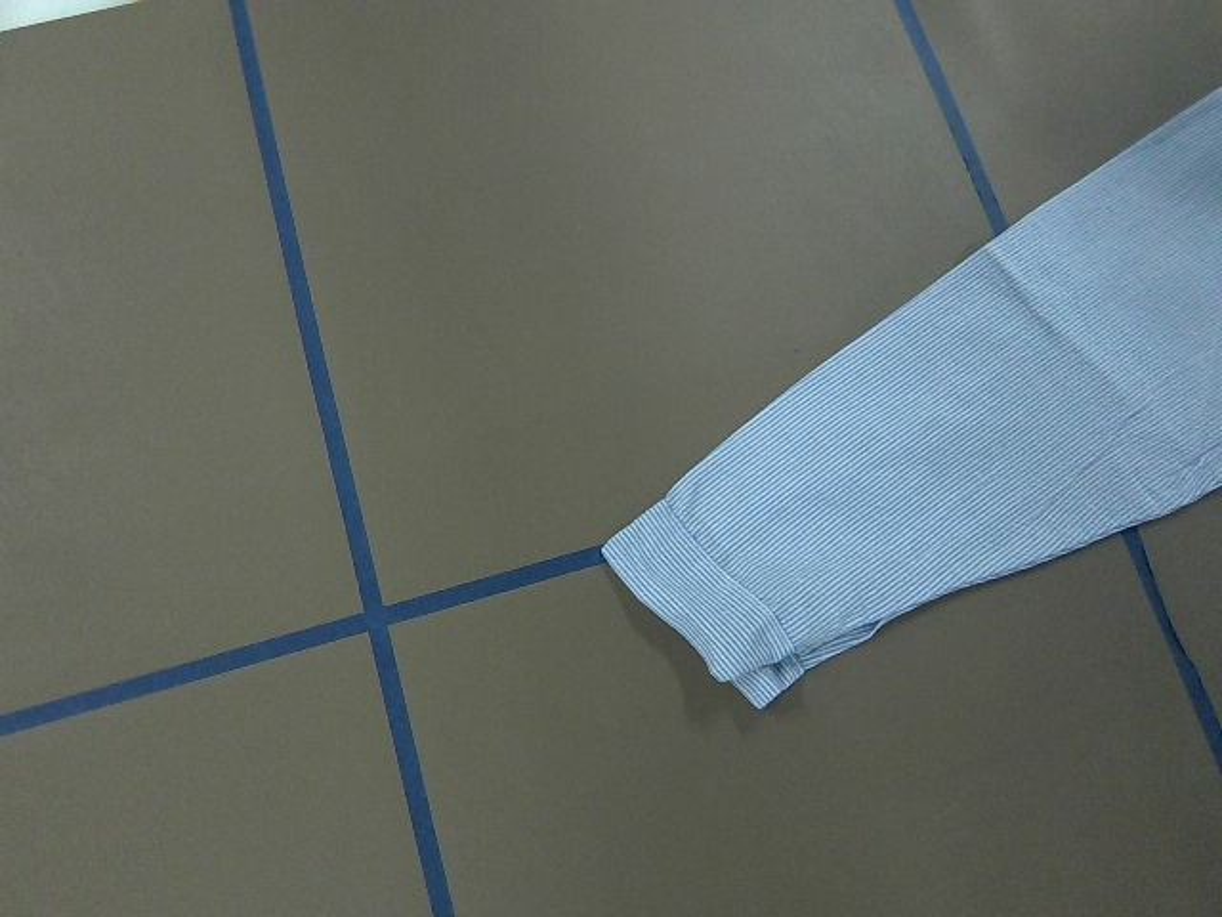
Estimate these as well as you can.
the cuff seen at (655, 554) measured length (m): 0.11
